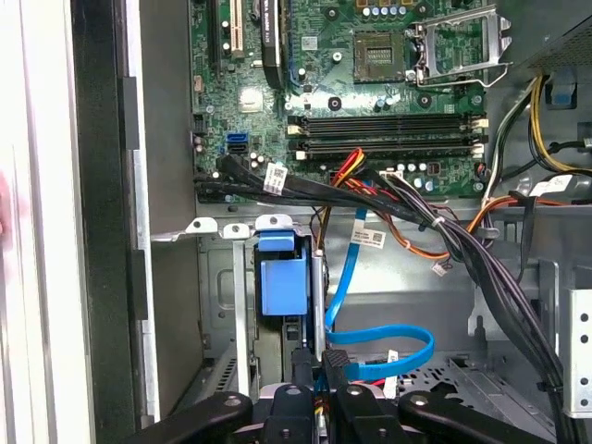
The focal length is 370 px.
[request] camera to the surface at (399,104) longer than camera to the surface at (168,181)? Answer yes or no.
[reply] Yes.
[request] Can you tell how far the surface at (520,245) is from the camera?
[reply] Approx. 0.247 m.
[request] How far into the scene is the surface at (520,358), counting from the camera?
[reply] Approx. 0.271 m.
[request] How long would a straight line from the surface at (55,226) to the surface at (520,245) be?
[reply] Approx. 0.386 m.
